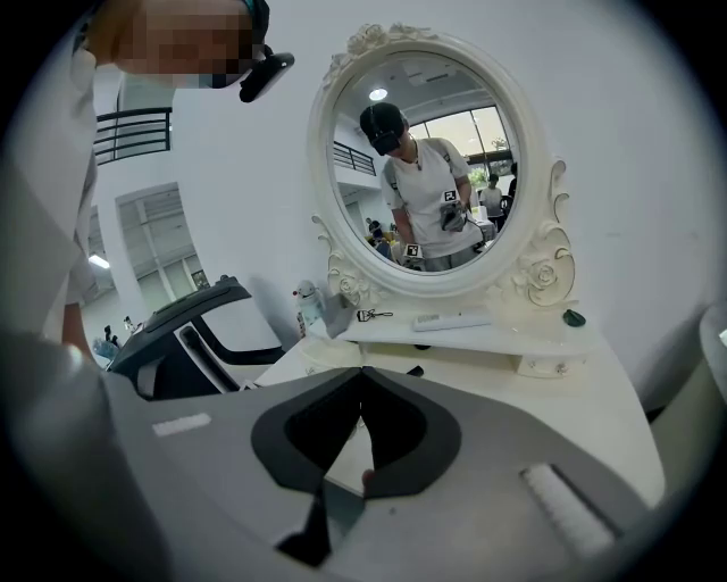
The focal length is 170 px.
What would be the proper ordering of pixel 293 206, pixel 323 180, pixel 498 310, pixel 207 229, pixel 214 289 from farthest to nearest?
pixel 207 229 > pixel 214 289 > pixel 293 206 > pixel 323 180 > pixel 498 310

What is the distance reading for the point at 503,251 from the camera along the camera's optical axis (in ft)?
0.98

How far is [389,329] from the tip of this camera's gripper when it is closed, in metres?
0.34

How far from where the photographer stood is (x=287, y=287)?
0.72 metres

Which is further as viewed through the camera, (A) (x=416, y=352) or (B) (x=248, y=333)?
(B) (x=248, y=333)

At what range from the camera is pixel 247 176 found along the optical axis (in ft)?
1.88

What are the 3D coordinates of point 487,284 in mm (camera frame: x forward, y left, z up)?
(341, -282, 1)

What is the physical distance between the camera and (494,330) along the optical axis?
308 millimetres

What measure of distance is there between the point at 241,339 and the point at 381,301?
577 millimetres

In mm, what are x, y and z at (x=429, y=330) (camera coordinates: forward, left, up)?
(375, -153, -104)

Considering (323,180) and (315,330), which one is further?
(315,330)

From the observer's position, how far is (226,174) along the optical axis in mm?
641

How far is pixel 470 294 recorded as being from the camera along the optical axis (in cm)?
36.9

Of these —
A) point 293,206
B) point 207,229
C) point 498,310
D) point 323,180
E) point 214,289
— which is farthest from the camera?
point 207,229

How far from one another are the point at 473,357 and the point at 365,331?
0.28m

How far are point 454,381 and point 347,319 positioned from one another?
0.32m

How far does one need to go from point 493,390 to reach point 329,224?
56.2 cm

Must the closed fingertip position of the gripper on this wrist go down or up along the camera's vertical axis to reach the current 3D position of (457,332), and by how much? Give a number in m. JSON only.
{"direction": "down", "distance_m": 0.051}

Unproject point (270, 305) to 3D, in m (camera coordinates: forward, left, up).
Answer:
(0.893, 0.521, -0.112)

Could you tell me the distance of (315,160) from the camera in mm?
399

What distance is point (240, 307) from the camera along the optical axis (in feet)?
2.06

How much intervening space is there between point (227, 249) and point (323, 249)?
87.0cm

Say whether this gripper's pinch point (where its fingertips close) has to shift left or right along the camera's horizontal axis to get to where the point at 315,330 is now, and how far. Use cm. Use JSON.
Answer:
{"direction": "left", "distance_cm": 14.5}

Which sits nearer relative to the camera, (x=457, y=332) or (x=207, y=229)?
(x=457, y=332)

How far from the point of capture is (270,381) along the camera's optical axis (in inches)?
18.09

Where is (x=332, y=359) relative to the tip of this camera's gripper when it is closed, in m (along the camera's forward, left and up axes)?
(0.371, 0.085, -0.166)

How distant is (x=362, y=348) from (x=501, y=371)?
1.166ft
